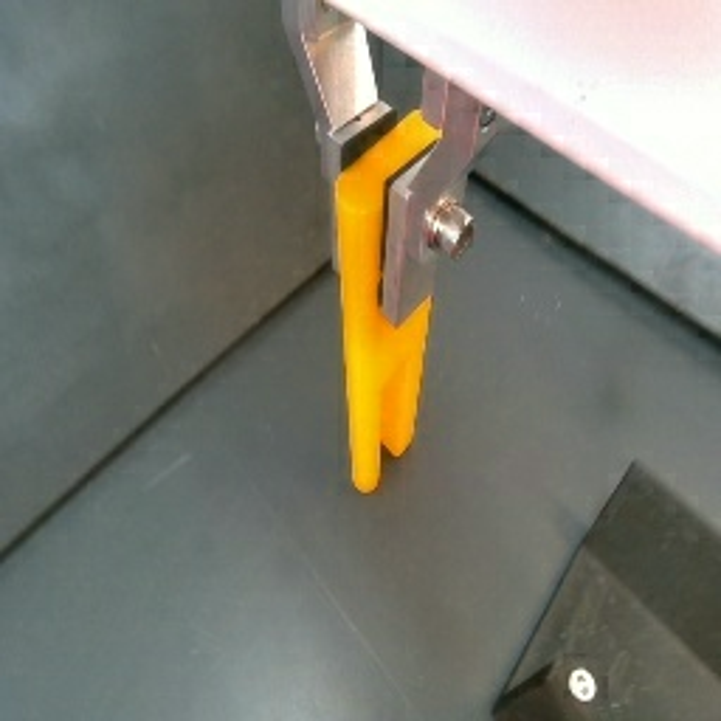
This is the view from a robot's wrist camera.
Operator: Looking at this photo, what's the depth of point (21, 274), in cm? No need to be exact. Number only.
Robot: 23
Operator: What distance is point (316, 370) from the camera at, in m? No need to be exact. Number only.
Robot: 0.28
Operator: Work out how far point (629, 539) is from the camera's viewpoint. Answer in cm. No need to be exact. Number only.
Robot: 21
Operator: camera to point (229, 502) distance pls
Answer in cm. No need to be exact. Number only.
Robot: 24
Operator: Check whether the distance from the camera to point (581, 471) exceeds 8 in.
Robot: Yes
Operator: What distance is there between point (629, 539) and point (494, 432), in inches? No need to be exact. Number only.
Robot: 3
